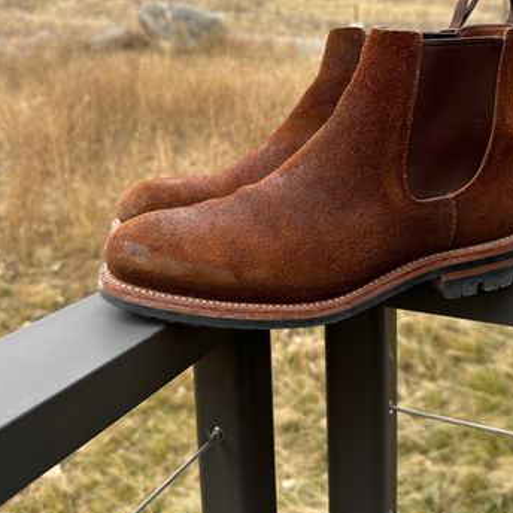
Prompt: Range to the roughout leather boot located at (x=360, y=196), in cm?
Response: 72.8 centimetres

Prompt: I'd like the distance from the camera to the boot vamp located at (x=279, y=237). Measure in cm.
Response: 70.7 centimetres

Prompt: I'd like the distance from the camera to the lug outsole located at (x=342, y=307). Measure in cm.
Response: 72.5 centimetres

